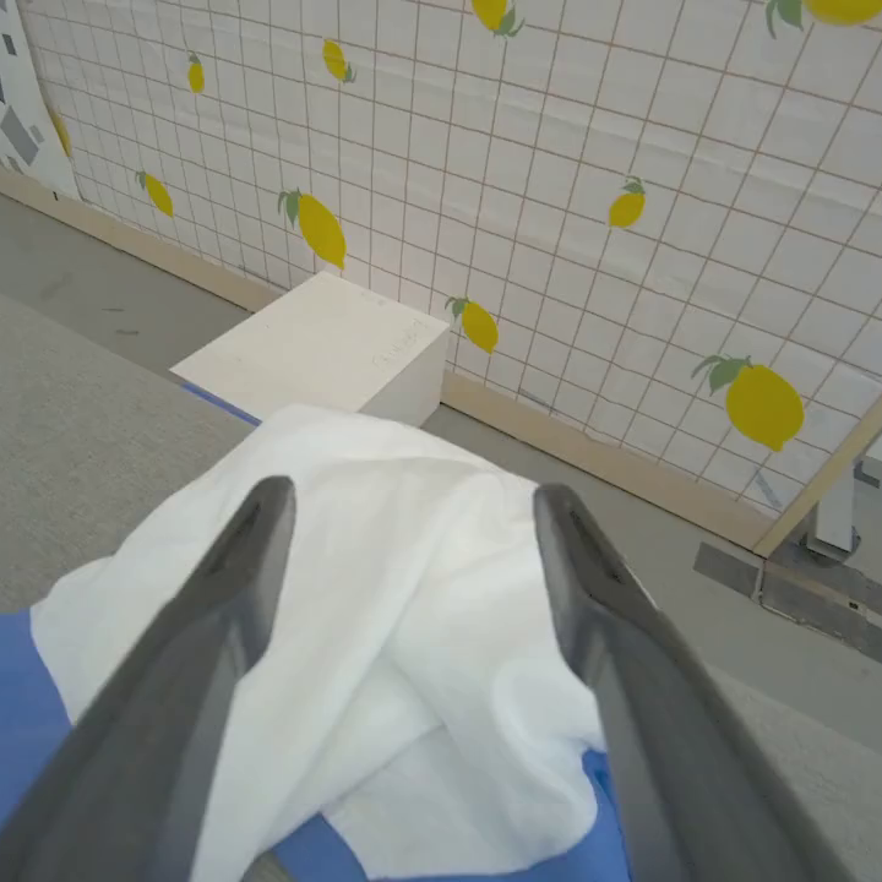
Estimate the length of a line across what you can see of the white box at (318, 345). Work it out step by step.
Real size ≈ 29.8 cm
Edge pixels: (214, 340), (445, 352)
Apparent size = √((445 − 214)² + (352 − 340)²) = 231 px
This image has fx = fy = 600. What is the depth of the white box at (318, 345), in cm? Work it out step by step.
Depth = focal length × real size / apparent size = 600 × 29.8 / 231 = 77.4 cm
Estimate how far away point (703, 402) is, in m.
0.67
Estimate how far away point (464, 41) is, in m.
0.59
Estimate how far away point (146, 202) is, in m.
1.02
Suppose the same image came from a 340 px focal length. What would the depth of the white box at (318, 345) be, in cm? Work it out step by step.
Depth = focal length × real size / apparent size = 340 × 29.8 / 231 = 43.9 cm
